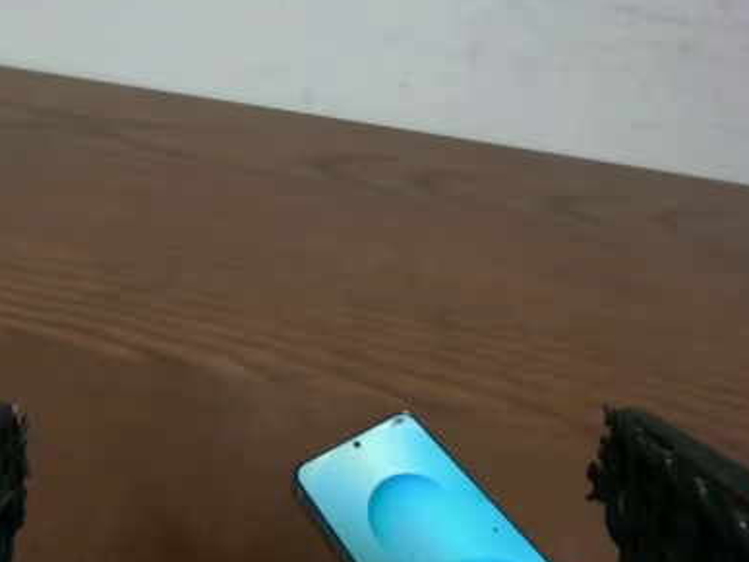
Operator: how much further forward from the gripper tips to the phone
(Unit: mm) Don't use digits.
Robot: One hundred fourteen millimetres.
Operator: Left/right offset of the phone with respect to the end effector (mm)? Don't use digits.
Robot: Thirty-five millimetres to the right.
